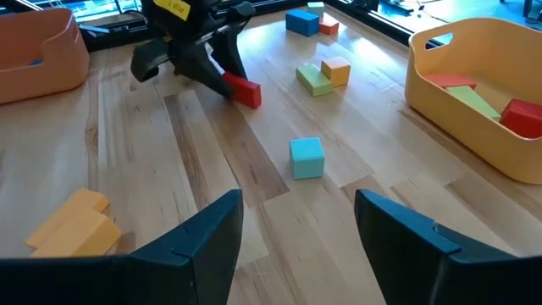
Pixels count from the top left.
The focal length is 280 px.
how far is the small teal cube at pixel (307, 156) off the gripper centerline, left or right in centimetres? Answer: Right by 1.9 centimetres
What left-right and up-down translation of the end effector aligns it with the red-orange block at pixel (247, 91), leaving depth alone in centimetres? Answer: Left by 4.7 centimetres / up by 0.5 centimetres
Robot, how far up or down in your own frame do you need to shift to line up with the green block at pixel (315, 81) in centimetres? Answer: Up by 1.5 centimetres
Operator check: the green block at pixel (315, 81) left or right of TCP? Answer: Right
